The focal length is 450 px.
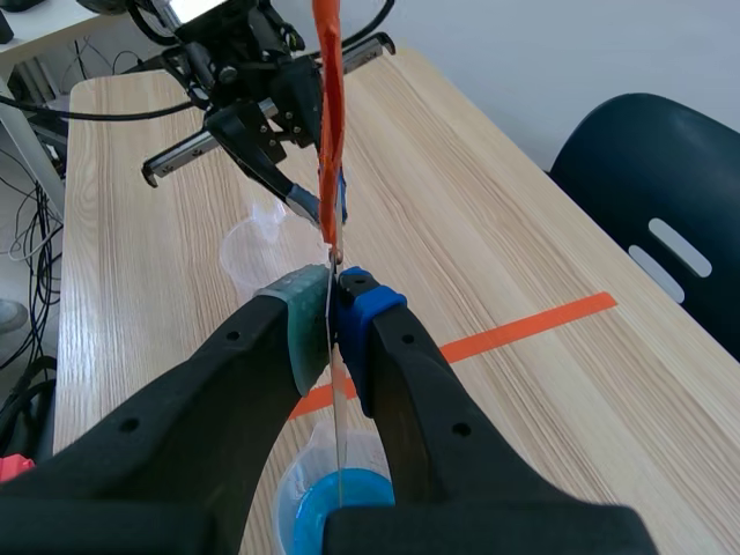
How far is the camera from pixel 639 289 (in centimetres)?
48.1

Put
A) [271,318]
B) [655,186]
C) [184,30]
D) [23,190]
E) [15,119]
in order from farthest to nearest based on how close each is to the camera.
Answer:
[23,190], [15,119], [655,186], [184,30], [271,318]

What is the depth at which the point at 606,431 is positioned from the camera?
37.9 centimetres

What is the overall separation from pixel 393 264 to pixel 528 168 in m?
0.260

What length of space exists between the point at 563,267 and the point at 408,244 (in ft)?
0.566

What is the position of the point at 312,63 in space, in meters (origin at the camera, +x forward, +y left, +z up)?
(0.255, 0.037, 0.120)

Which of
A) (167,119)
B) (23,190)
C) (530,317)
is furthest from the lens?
(23,190)

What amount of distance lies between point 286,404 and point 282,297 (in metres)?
0.024

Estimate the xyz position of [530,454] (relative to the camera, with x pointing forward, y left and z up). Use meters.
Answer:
(0.365, -0.124, -0.146)

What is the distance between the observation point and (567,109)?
92.2 cm

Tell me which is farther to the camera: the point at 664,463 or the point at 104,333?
the point at 104,333

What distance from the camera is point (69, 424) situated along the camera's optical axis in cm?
36.6

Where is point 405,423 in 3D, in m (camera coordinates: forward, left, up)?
(0.075, -0.005, -0.025)

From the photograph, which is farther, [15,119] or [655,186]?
[15,119]

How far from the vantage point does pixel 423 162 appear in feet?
2.007

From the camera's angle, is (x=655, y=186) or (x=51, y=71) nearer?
(x=655, y=186)

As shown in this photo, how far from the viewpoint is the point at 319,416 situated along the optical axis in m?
0.379

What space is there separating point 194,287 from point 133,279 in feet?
0.219

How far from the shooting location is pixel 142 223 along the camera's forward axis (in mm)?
520

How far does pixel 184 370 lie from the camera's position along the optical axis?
0.249ft

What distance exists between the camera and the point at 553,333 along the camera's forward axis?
442mm

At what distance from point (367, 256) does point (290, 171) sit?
0.585ft

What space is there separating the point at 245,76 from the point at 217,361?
8.36 inches
